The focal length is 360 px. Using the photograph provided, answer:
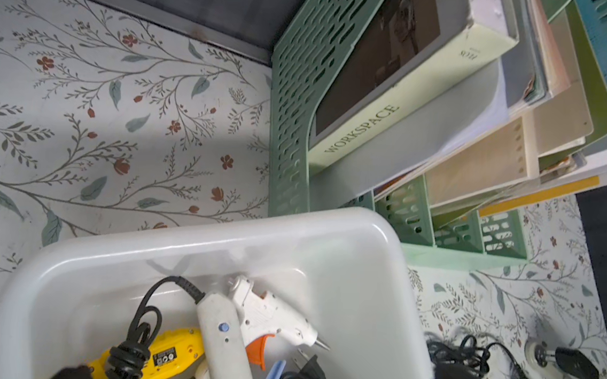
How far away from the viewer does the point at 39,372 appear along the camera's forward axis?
7.77 inches

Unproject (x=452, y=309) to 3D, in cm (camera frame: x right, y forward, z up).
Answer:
(19.8, 52.6, -15.3)

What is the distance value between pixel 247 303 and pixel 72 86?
27.9 centimetres

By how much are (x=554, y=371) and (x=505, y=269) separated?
5.48 inches

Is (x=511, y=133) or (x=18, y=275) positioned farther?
(x=511, y=133)

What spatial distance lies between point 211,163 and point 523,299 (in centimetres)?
51.8

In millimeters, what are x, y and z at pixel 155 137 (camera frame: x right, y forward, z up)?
(-164, 377, 54)

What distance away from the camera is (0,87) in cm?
31.0

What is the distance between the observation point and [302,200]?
36.1 cm

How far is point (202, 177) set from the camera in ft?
1.29

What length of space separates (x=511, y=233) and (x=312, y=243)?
316 mm

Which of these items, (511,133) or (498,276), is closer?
(511,133)

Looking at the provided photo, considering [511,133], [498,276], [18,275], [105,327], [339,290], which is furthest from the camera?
[498,276]

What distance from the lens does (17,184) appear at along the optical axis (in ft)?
0.98

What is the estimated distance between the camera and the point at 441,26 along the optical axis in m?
0.24

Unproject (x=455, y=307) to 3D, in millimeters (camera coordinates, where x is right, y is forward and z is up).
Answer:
(203, 531, -151)

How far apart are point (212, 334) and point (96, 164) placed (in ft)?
0.64

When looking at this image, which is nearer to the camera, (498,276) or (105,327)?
(105,327)

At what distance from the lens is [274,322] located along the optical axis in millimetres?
368

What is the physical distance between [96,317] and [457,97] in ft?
1.11

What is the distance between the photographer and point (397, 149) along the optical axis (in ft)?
1.04

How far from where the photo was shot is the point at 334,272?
0.39 meters

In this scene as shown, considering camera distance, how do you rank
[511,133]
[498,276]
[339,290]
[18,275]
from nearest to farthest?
1. [18,275]
2. [511,133]
3. [339,290]
4. [498,276]
